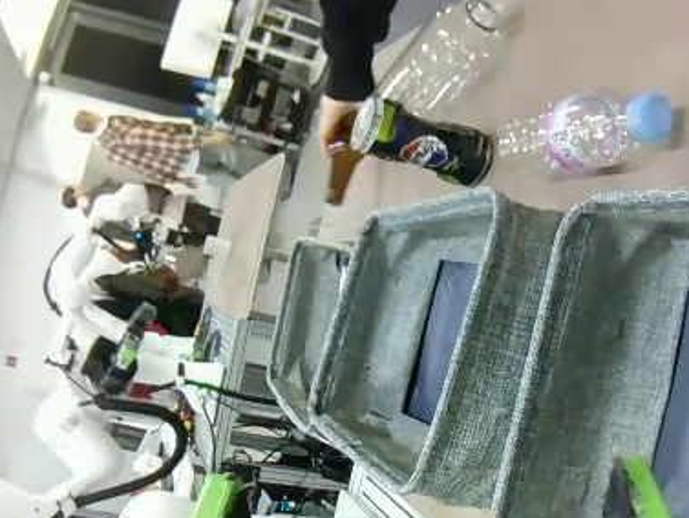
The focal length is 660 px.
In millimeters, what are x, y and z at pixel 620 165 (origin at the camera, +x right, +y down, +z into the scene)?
(202, -71, 457)

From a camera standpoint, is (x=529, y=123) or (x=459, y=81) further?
(x=459, y=81)

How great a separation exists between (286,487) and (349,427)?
70.96 inches

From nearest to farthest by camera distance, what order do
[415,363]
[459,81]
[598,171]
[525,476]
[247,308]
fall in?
[525,476]
[598,171]
[415,363]
[459,81]
[247,308]

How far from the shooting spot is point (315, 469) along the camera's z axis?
2418mm

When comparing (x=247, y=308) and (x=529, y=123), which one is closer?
(x=529, y=123)

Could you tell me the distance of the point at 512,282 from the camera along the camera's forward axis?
16.59 inches

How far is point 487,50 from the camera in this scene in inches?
27.76

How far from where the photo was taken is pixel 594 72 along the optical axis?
0.510 m

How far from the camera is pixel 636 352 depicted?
0.376 meters

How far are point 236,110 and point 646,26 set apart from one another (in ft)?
15.257

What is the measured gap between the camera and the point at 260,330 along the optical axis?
247.3cm

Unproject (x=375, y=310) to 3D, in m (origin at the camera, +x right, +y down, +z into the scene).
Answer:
(0.032, 0.054, 0.697)

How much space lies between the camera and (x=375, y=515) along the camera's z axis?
98.0 centimetres

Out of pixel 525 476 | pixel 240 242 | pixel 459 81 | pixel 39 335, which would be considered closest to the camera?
pixel 525 476

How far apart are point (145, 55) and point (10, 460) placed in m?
3.763

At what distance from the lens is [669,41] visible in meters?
0.427

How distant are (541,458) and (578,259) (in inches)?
4.72

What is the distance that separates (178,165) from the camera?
15.455ft

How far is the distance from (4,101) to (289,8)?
7.887ft

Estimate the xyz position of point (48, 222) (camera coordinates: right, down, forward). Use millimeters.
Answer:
(-2582, -344, 5391)

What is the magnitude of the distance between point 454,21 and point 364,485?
2.367 feet

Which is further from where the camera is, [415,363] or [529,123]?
[415,363]
